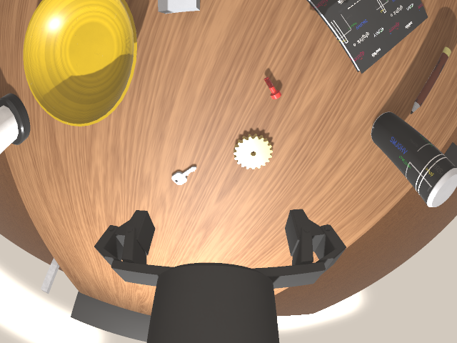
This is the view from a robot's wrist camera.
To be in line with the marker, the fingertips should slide 0.29 m right.
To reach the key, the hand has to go left.
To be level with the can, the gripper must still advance 0.03 m.
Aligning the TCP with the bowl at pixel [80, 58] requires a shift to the left.
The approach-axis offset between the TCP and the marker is 0.12 m.
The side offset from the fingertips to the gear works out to 0.03 m right.
